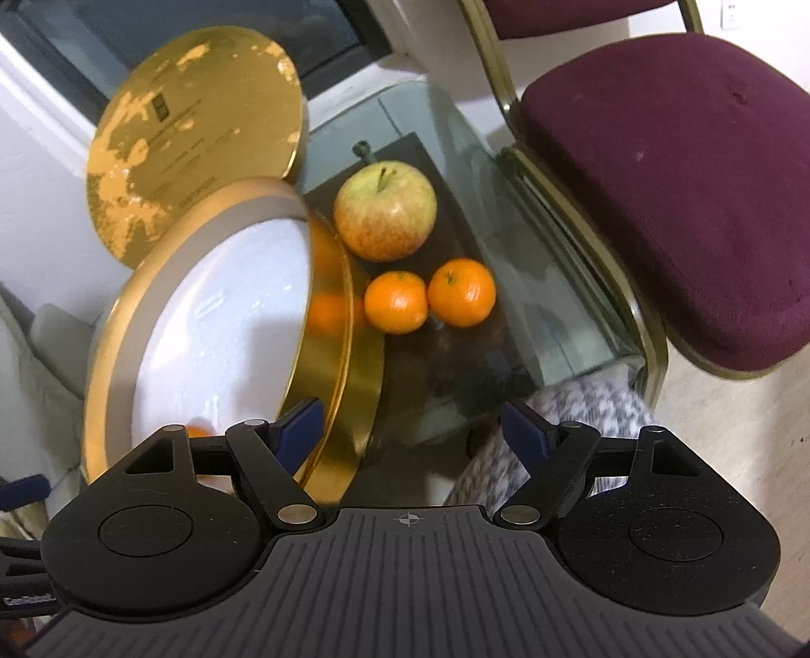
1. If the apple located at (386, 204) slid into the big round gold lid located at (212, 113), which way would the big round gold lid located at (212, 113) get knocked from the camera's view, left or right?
left
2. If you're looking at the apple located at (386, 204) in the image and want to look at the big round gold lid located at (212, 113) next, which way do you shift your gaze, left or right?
left
